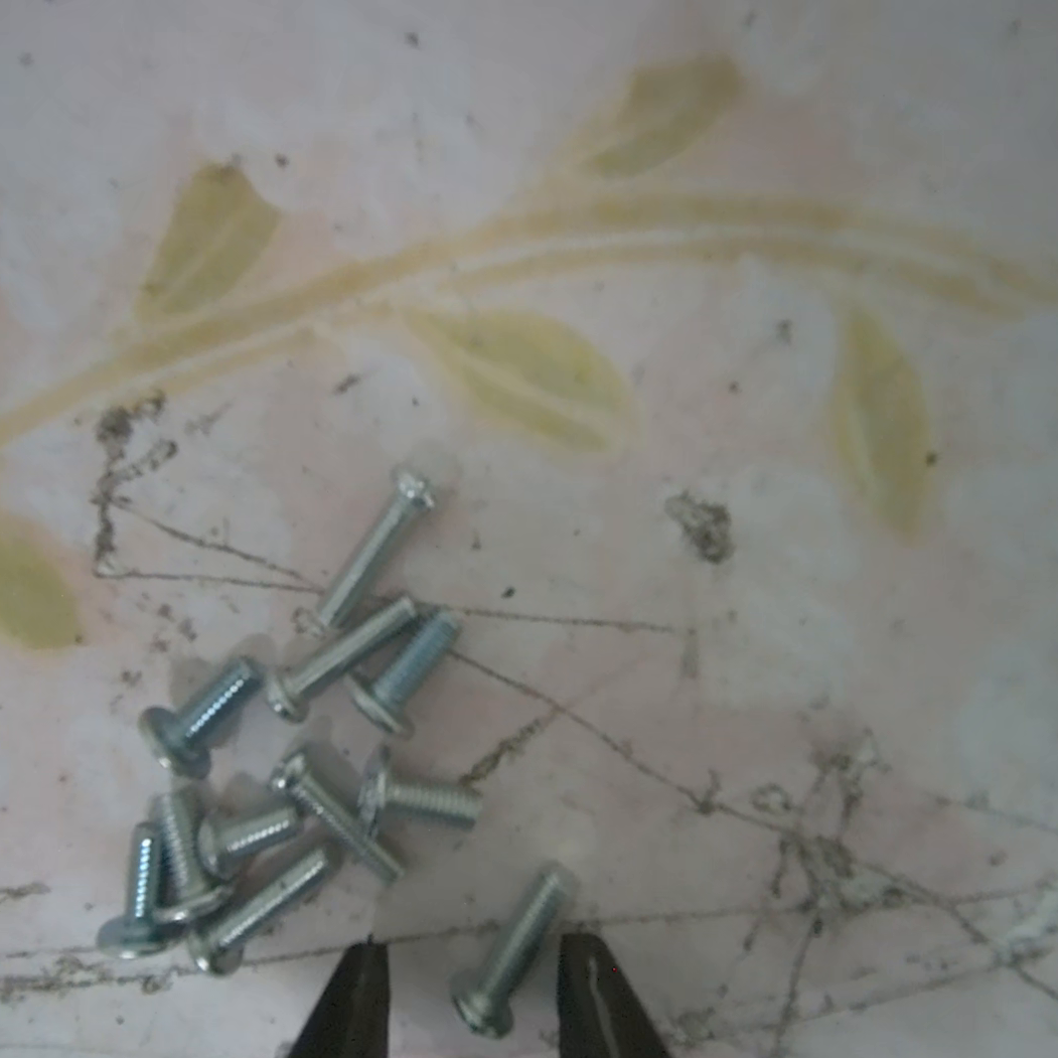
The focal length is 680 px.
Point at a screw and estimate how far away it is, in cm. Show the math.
Pixel: (479, 988)
Edge pixels: (470, 1028), (544, 865)
Span in pixels = √((544 − 470)² + (1028 − 865)²) = 179 px
Actual span ≈ 2.6 cm
Depth = focal length × actual span / span in pixels = 680 × 2.6 / 179 = 9.9 cm
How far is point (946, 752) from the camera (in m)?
0.088
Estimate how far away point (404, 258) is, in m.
0.085
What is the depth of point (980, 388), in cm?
8.1
